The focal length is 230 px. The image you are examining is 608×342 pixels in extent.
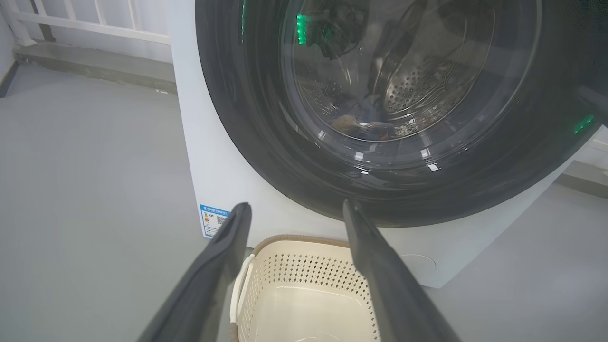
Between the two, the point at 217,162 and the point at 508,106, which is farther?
the point at 217,162

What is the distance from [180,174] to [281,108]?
0.510m

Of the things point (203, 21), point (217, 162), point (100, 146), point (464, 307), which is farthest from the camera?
point (100, 146)

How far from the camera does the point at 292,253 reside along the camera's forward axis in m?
0.448

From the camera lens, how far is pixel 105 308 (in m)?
0.401

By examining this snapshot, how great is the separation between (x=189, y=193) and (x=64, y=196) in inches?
11.95

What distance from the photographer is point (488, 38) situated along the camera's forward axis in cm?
23.9

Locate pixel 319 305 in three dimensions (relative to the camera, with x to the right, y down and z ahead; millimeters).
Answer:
(31, 289, 474)

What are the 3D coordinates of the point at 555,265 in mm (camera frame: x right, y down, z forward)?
(723, 289, 623)

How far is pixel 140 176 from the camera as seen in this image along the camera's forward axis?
65.8 centimetres

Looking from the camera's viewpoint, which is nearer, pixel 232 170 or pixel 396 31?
pixel 396 31

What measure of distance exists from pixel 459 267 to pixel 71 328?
28.45 inches

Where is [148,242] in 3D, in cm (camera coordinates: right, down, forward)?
(-35.1, 17.6, 51.2)

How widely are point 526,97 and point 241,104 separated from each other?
1.075 feet

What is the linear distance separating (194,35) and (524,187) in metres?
0.454

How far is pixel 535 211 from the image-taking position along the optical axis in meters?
0.815

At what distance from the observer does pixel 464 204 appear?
0.308 meters

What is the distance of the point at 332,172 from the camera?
0.340 m

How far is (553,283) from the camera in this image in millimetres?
575

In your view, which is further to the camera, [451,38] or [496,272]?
[496,272]

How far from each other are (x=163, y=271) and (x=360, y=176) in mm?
446

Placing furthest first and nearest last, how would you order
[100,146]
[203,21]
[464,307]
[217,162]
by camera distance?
[100,146] > [464,307] > [217,162] > [203,21]

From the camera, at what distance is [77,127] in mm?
767
